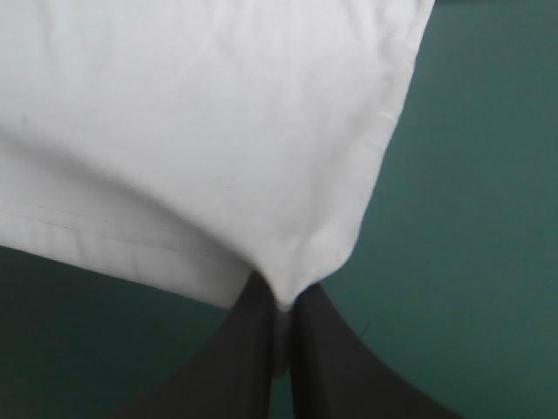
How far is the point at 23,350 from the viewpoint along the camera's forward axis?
26.9 centimetres

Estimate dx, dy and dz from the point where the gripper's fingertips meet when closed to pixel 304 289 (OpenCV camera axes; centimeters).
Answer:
(0.5, -0.8, -1.8)

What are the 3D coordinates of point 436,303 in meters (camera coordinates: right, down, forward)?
(0.100, 0.072, 0.273)

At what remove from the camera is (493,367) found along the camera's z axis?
0.276 meters

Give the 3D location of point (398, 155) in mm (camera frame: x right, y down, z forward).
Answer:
(74, -21, 265)

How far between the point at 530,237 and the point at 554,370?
0.088 meters

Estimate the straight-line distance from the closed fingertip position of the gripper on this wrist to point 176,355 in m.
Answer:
0.177

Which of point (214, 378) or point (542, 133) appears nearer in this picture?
point (214, 378)

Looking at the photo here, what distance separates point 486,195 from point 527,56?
86mm

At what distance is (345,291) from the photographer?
272 mm

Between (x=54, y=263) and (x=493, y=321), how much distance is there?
27.5cm

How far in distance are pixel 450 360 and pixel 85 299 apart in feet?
0.761

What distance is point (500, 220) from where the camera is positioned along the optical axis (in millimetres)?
270

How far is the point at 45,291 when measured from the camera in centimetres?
26.7

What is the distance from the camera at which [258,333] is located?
87 millimetres

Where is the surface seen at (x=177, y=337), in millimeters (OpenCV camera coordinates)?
(-63, 92, 270)

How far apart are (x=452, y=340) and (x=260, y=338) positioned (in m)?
0.230

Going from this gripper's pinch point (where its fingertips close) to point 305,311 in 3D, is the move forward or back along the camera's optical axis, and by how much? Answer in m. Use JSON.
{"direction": "back", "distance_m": 0.028}

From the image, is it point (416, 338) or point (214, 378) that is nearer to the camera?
point (214, 378)

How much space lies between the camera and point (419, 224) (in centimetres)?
26.9

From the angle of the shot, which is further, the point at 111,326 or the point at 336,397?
the point at 111,326

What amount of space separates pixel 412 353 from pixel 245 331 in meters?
0.224

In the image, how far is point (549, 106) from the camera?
0.862 feet

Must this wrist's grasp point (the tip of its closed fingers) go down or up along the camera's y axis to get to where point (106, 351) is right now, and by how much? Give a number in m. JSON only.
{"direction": "down", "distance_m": 0.069}

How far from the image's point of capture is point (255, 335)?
0.085 meters
